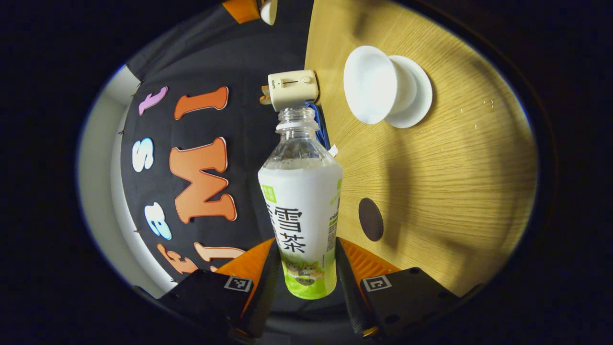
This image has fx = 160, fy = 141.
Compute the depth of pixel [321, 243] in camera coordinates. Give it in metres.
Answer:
About 0.097m.
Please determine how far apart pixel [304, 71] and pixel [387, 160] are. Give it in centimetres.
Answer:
About 39.5cm.
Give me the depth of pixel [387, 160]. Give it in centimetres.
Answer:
About 17.4cm.
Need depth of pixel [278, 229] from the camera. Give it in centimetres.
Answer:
About 9.8cm.
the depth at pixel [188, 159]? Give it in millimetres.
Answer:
About 496mm.
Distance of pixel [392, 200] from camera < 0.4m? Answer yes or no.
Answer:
Yes.
